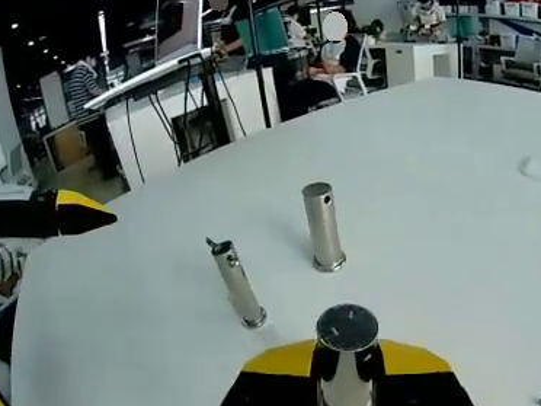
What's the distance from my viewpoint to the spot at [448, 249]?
around 20.4cm

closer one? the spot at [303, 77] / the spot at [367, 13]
the spot at [303, 77]

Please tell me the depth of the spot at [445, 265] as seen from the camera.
around 19.2cm

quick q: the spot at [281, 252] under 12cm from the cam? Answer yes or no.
no

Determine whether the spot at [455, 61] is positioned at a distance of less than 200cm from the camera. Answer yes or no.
no

